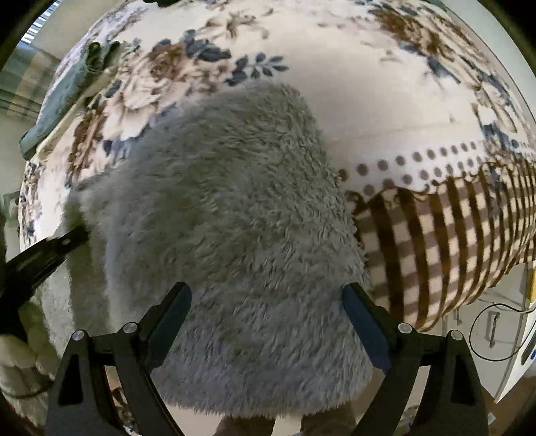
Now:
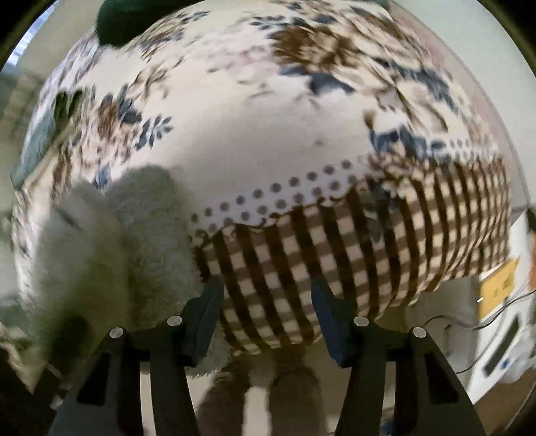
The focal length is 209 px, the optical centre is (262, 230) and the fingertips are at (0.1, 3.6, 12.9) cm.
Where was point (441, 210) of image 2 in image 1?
[522, 198]
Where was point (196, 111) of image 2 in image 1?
[319, 56]
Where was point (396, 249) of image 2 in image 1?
[503, 228]
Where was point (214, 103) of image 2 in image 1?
[339, 55]
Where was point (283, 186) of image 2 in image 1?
[436, 154]
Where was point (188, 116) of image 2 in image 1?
[308, 61]
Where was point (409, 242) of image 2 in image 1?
[509, 223]
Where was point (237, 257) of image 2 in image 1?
[401, 228]
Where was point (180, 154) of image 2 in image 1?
[310, 97]
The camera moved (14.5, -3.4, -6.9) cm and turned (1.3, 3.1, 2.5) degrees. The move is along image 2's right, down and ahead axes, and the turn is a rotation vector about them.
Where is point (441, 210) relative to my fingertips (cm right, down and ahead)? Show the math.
Same point in image 1: (522, 198)
Lens distortion: too large to triangulate
Estimated depth ≈ 18.8 cm
Right of the camera ≈ 22.3 cm
Down from the camera ≈ -2.5 cm
Offset = (right, down, depth) - fingertips = (22.3, -2.5, 18.8) - (0.1, 3.6, 12.9) = (22.2, -6.1, 5.9) cm
Would closing now pinch that exact spot? no
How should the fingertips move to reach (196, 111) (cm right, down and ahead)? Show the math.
Same point in image 1: (319, 56)
Lens distortion: too large to triangulate
Estimated depth ≈ 25.5 cm
Right of the camera ≈ -9.5 cm
Down from the camera ≈ -17.1 cm
Offset = (right, down, depth) - fingertips = (-9.5, -17.1, 25.5) - (0.1, 3.6, 12.9) = (-9.6, -20.7, 12.6) cm
Would closing now pinch that exact spot? no
